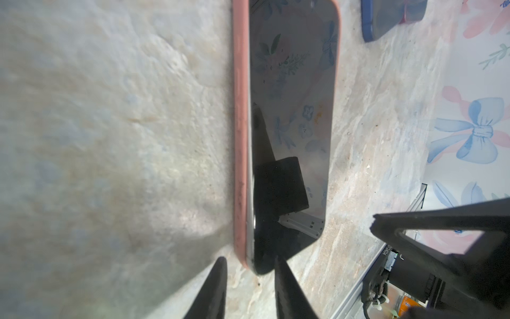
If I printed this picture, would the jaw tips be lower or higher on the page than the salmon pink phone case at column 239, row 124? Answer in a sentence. In the picture, the jaw tips appear lower than the salmon pink phone case at column 239, row 124.
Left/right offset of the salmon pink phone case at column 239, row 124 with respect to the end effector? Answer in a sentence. Laterally, the salmon pink phone case at column 239, row 124 lies away from the gripper tips by 4 mm left.
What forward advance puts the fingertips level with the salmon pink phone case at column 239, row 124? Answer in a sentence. Ignoring sideways offset, the salmon pink phone case at column 239, row 124 is ahead of the fingertips along the gripper's axis by 27 mm.
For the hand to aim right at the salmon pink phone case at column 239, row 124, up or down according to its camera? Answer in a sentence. The gripper, to aim squarely at the salmon pink phone case at column 239, row 124, must move in the image up.
